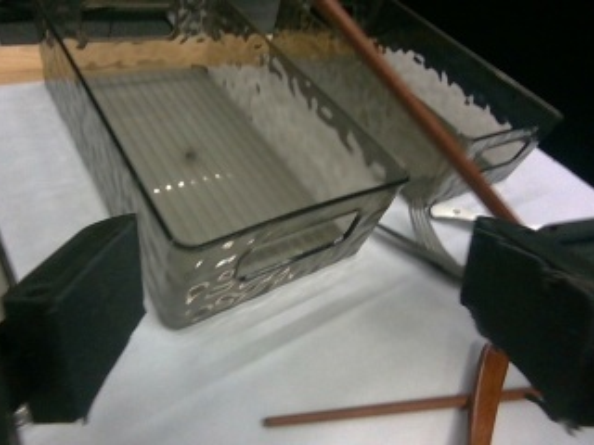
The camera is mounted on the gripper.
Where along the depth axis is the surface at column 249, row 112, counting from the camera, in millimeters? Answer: Approximately 363mm.
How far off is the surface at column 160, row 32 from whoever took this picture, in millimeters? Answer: The camera is 355mm from the surface at column 160, row 32.
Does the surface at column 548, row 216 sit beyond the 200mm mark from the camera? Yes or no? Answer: yes
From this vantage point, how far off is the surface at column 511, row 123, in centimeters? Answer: The camera is 41.8cm from the surface at column 511, row 123.
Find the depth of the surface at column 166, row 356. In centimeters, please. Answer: 20.6cm.
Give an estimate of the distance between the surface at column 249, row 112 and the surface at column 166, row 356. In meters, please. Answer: About 0.233m.
